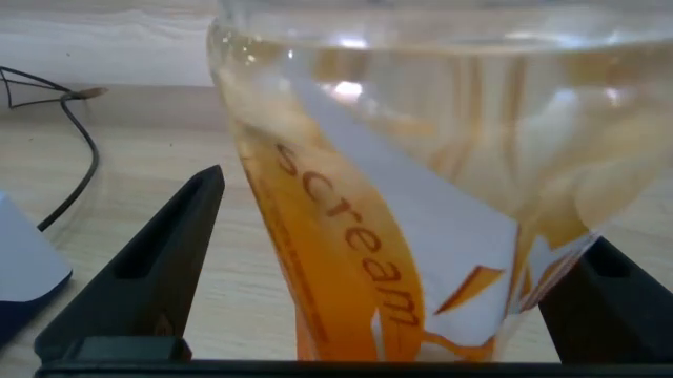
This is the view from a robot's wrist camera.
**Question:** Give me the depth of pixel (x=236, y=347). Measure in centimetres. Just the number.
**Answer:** 17.2

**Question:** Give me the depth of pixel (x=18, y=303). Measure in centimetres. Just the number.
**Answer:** 17.9

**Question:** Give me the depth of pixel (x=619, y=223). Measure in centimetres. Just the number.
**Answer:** 22.8

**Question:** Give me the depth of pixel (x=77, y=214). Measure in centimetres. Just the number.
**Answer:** 27.0

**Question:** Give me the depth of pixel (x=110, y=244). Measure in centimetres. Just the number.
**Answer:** 24.0

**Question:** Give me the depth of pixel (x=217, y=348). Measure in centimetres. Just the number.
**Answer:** 17.3

